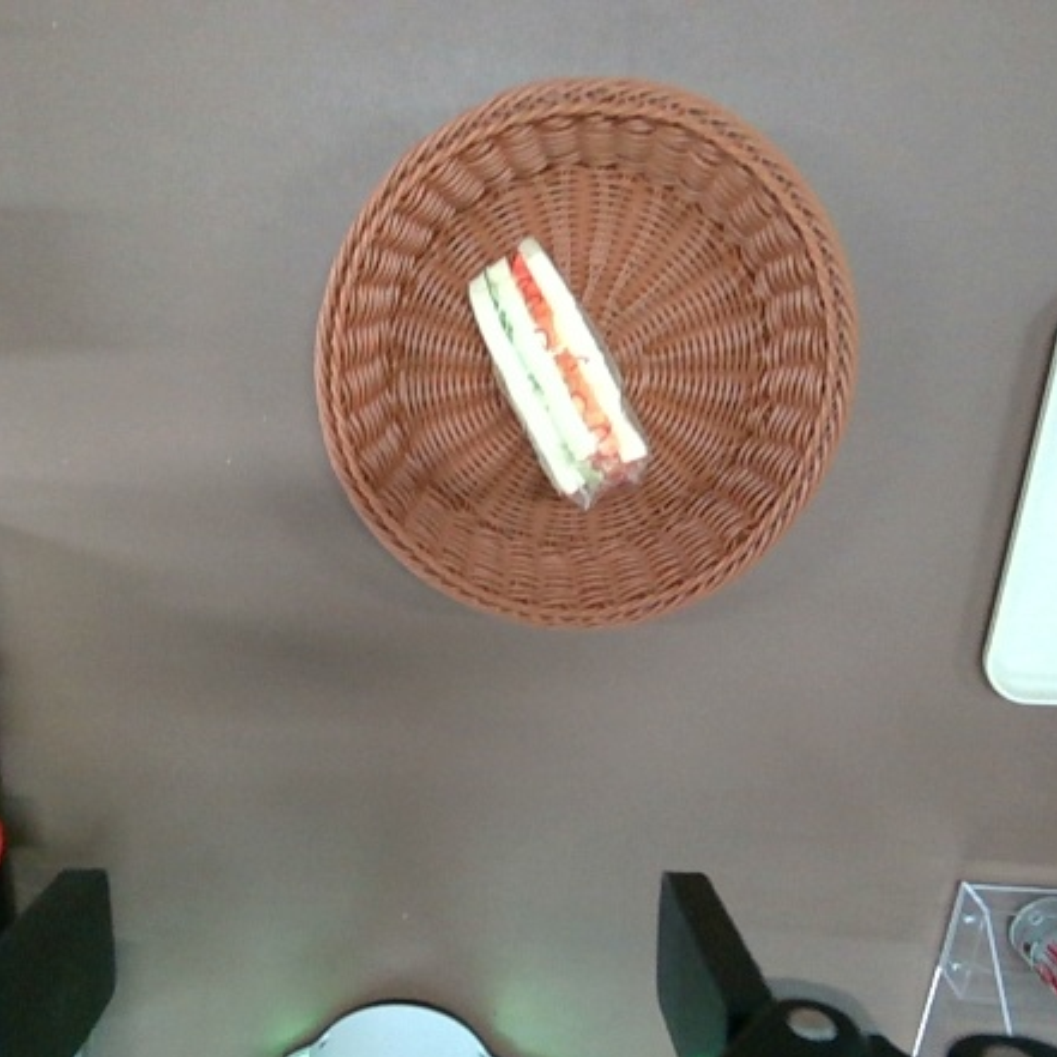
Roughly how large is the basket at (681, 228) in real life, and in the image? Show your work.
Physical size ≈ 29.2 cm
Opposite edges: (586, 80), (586, 626)
Size in pixels = 626 − 80 = 546 px
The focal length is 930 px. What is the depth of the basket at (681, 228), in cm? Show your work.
Distance = focal length × physical size ÷ size in pixels = 930 × 29.2 ÷ 546 = 49.7 cm
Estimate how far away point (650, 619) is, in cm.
55.2
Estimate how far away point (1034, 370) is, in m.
0.552
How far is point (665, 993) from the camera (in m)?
0.142
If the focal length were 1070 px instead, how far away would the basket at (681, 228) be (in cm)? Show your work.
Distance = focal length × physical size ÷ size in pixels = 1070 × 29.2 ÷ 546 = 57.2 cm
